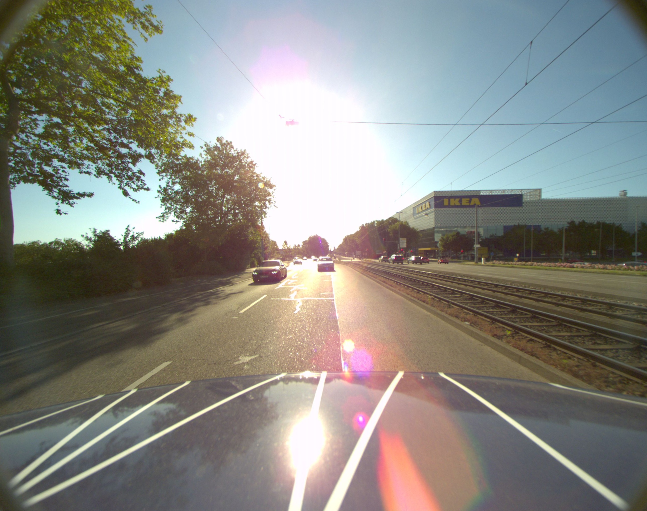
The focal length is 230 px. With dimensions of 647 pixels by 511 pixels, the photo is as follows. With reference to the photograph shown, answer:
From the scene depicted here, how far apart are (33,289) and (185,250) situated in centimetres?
1822

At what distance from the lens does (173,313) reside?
296 inches

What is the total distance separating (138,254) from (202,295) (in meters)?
5.26

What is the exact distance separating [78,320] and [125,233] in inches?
289

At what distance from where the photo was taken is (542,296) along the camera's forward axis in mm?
9105

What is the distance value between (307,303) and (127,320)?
5.41 meters

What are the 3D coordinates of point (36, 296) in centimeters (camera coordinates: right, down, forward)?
(-974, 131, 767)

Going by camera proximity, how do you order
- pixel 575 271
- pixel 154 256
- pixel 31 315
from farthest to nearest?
pixel 575 271, pixel 154 256, pixel 31 315

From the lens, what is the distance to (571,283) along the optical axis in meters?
12.6

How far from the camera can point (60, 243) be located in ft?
262

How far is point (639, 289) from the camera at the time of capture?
10.8 meters

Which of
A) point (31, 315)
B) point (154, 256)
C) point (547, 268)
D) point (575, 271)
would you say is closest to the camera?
point (31, 315)

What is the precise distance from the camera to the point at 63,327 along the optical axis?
5.98 meters

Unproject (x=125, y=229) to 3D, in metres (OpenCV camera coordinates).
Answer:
(-10.88, -1.54, 12.39)

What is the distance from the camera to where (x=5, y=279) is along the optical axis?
734 centimetres

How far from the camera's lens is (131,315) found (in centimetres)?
723

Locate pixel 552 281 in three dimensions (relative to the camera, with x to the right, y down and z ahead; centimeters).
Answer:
(1390, 140, 1390)

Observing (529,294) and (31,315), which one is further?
(529,294)

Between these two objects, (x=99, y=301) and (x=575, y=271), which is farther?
(x=575, y=271)

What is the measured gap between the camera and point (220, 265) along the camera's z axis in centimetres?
2299

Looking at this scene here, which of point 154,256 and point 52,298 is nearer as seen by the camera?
point 52,298

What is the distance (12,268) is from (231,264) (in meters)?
17.4

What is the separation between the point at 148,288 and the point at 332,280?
10739 mm
